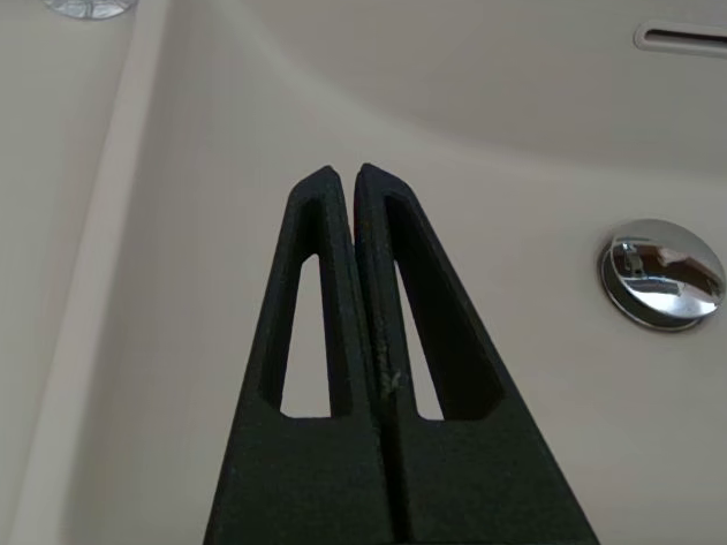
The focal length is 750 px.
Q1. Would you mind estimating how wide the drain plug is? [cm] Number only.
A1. 6.7

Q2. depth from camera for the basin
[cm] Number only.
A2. 45.0

